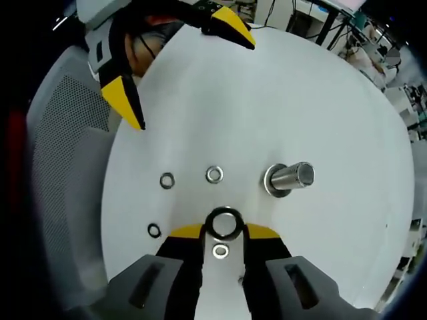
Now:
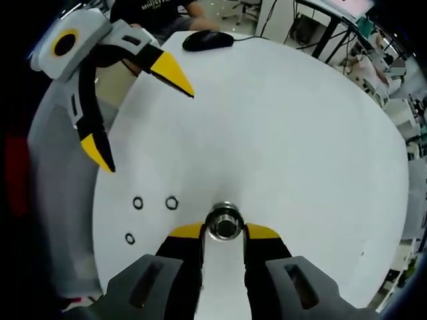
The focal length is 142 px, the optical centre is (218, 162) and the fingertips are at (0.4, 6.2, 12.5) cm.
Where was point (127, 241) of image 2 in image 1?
[150, 234]
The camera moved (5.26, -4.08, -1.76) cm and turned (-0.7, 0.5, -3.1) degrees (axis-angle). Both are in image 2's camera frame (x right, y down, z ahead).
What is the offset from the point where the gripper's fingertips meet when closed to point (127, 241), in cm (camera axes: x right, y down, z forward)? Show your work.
In image 1: (150, 234)
Lens distortion: too large to triangulate
Depth by eye ≈ 16.1 cm
Right of the camera ≈ -14.0 cm
Down from the camera ≈ 12.2 cm
Offset = (right, down, depth) − fingertips = (-14.0, 12.2, 16.1) − (0.4, 6.2, 12.5) = (-14.4, 6.0, 3.6) cm
Would the fingertips close on that exact spot? no
